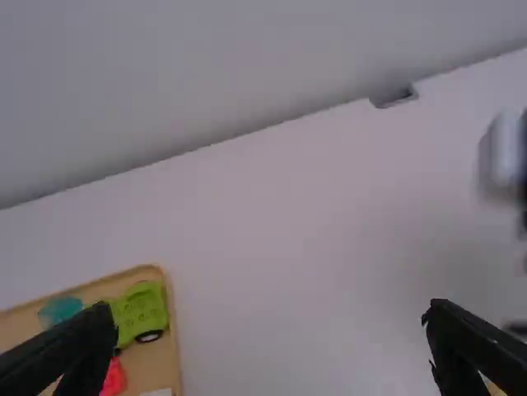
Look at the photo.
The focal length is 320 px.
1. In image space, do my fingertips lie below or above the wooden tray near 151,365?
above
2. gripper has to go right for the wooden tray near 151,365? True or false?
false
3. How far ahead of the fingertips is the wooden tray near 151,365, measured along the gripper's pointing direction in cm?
15.5 centimeters
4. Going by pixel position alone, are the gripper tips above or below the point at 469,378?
above
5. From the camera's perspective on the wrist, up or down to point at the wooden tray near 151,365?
down
